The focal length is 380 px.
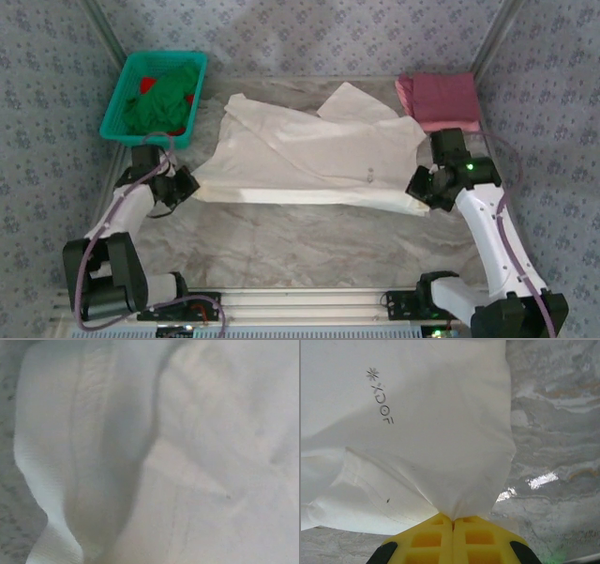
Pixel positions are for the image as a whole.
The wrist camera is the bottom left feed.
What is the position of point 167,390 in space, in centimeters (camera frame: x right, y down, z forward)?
(0.7, -2.3, 14.7)

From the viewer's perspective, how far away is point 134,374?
138 mm

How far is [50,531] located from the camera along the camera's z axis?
0.123 meters

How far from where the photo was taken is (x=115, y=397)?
13.5 centimetres

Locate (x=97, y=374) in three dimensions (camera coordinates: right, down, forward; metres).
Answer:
(-0.018, -0.027, 0.130)

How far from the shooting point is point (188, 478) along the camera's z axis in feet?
0.505

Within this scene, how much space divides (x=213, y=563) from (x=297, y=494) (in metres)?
0.056

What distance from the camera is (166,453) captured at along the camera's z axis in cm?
14.8

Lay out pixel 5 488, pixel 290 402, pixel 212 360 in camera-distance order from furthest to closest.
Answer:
1. pixel 290 402
2. pixel 212 360
3. pixel 5 488

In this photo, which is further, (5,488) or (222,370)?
(222,370)

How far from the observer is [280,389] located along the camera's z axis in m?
0.178

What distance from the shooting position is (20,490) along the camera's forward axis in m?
0.122

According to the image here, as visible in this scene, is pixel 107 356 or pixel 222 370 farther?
pixel 222 370

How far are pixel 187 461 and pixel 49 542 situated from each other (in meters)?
0.063

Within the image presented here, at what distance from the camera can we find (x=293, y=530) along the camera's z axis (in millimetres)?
190

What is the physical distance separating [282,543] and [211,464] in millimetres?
59

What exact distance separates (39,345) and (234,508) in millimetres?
105

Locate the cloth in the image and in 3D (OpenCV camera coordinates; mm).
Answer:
(197,428), at (19, -9, 156)
